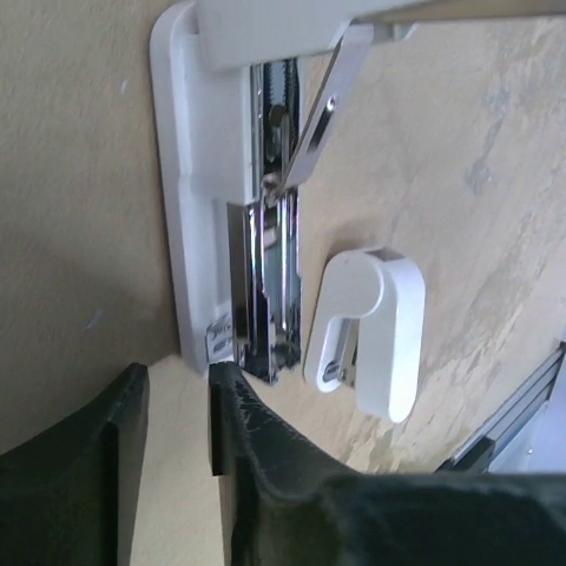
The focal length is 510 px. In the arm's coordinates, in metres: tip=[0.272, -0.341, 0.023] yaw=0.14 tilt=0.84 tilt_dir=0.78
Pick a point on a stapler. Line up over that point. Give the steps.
Stapler: pixel (192, 177)
Where the gripper would land: (160, 359)
Offset right in the image ≈ 0.001 m
Offset up in the image ≈ 0.056 m
Image right, in the arm's axes = (cos(yaw), sin(yaw)) = (cos(0.14), sin(0.14)) = (0.990, 0.140)
Image up, in the arm's axes = (-sin(yaw), cos(yaw)) = (-0.140, 0.990)
Move = offset right × image right + offset up × image up = 0.001 × (0.990, 0.140) + 0.056 × (-0.140, 0.990) = (-0.007, 0.056) m
Target = tip + move = (0.272, -0.341) + (-0.007, 0.056) = (0.265, -0.285) m
Length of the move = √((-0.007)² + 0.056²) = 0.056 m
Already lined up (within 0.02 m)? 0.056 ≥ 0.02, so no
